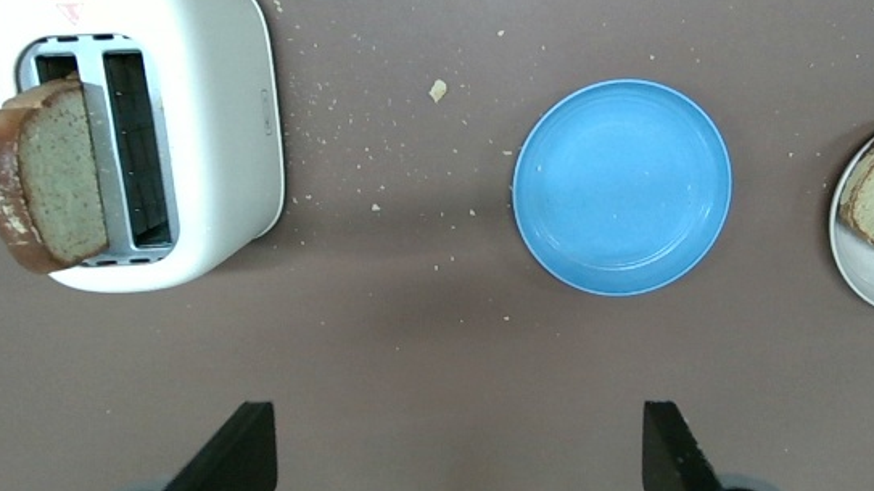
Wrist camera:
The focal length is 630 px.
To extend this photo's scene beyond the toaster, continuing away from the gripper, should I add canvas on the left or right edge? left
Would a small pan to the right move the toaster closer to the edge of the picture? yes
